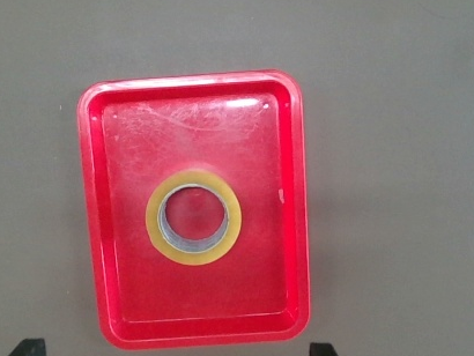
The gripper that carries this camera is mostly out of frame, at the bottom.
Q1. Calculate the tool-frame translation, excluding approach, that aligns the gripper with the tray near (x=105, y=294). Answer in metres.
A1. 0.118 m left, then 0.117 m down

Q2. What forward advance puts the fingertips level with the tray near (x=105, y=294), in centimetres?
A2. approx. 39.1 cm

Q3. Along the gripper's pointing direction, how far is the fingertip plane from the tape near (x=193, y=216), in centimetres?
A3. approx. 41.5 cm

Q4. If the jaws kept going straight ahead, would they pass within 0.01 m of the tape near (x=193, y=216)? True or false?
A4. false

